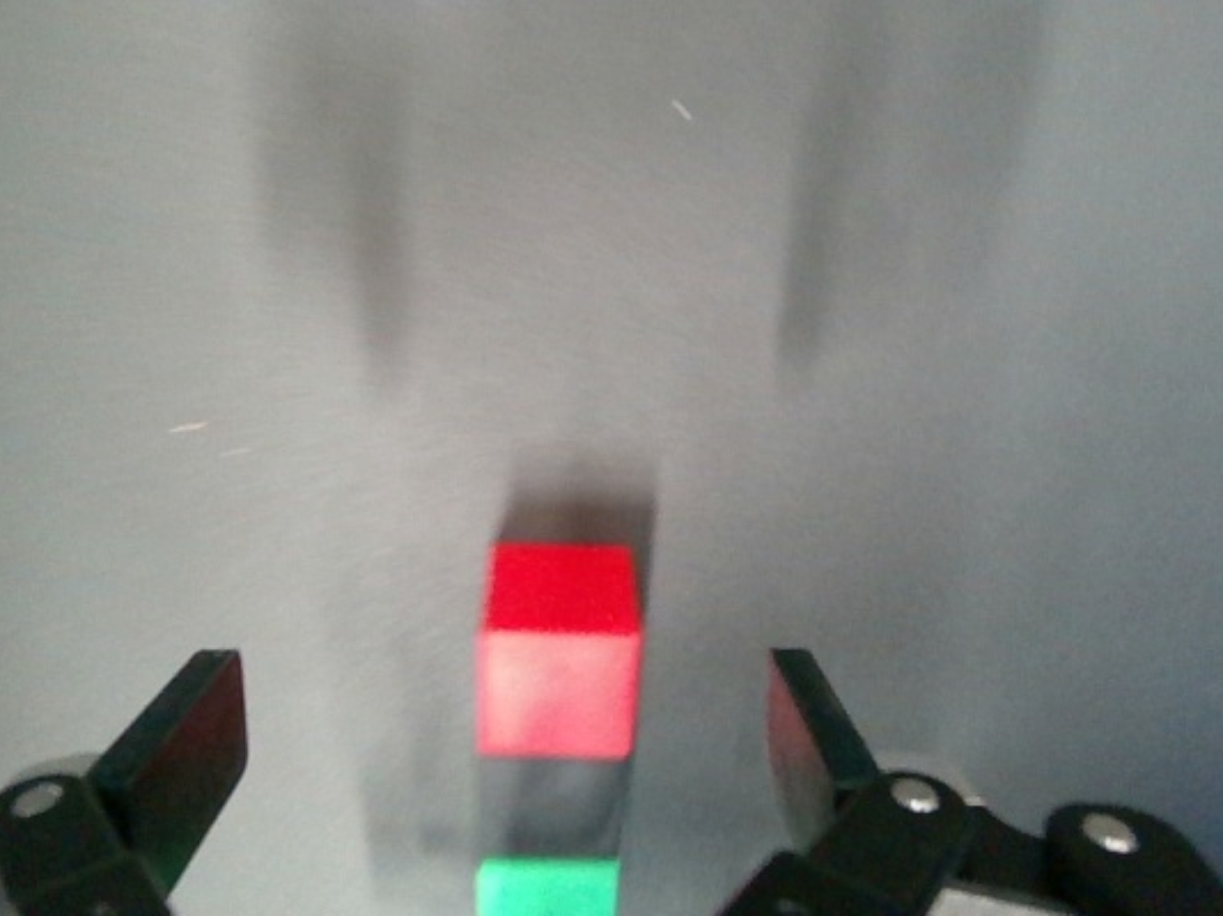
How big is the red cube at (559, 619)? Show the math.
Real size ≈ 4.8 cm
Edges: (559, 545), (559, 756)
Size in the image = 756 − 545 = 211 px
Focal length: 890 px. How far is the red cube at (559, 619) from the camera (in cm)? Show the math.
Depth = focal length × real size / size in the image = 890 × 4.8 / 211 = 20.2 cm
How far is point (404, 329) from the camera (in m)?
0.205
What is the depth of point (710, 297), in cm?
20.3
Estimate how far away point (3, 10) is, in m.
0.179
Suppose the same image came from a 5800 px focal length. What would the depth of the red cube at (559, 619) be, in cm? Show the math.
Depth = focal length × real size / size in the image = 5800 × 4.8 / 211 = 131.9 cm
